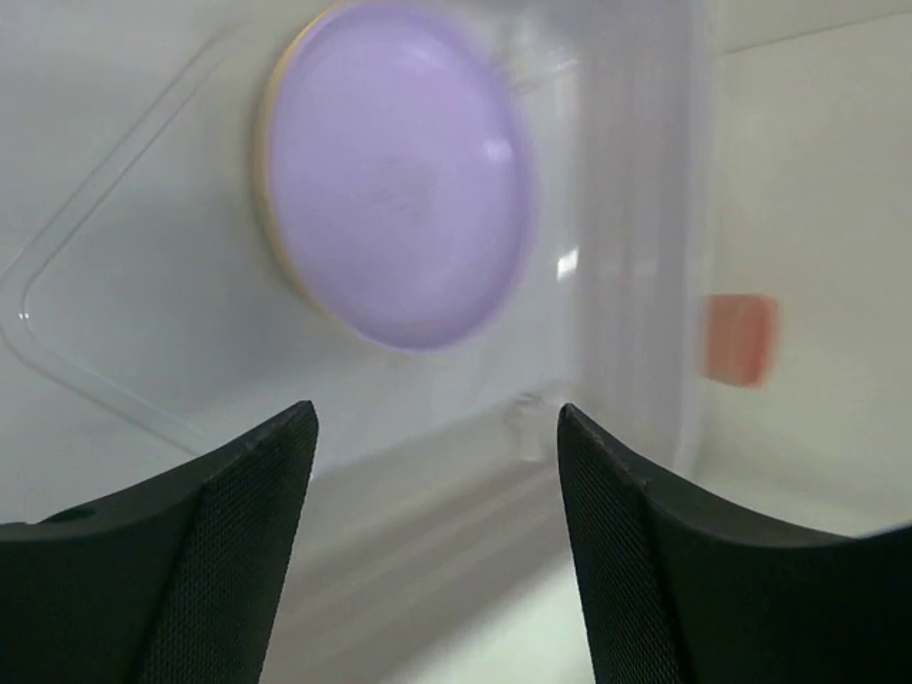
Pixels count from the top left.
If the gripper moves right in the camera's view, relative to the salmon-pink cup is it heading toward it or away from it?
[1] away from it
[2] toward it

2

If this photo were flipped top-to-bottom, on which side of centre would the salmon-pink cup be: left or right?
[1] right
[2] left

1

